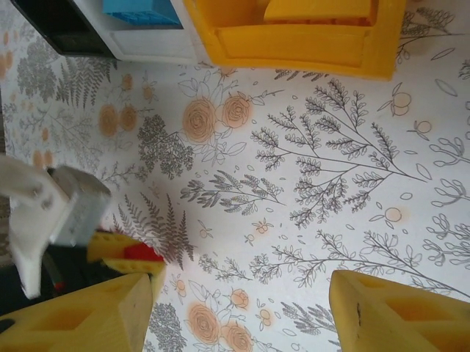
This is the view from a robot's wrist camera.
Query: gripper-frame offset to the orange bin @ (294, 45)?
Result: 3.2 cm right, 7.0 cm up, 10.9 cm forward
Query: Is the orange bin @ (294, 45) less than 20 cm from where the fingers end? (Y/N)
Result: Y
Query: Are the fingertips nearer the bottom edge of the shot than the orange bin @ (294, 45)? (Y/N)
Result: Y
